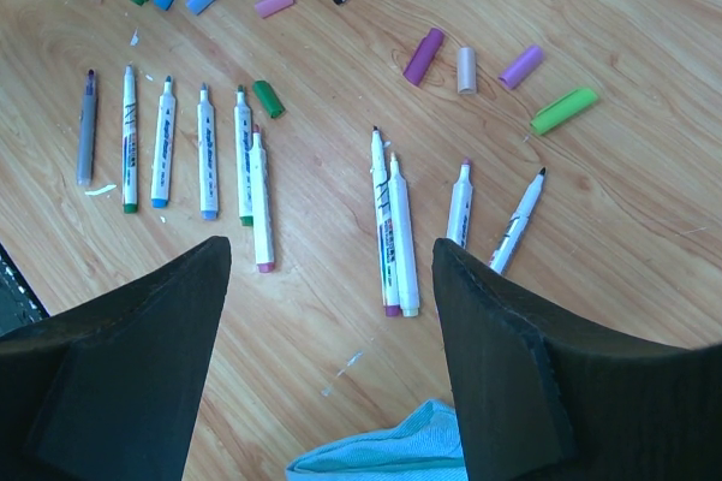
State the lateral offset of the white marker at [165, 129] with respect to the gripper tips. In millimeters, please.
left 146

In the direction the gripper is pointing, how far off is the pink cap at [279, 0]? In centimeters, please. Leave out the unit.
27.1

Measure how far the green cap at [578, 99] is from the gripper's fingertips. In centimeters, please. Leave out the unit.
22.6

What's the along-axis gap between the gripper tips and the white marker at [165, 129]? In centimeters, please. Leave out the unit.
20.5

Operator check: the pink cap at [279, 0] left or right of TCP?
left

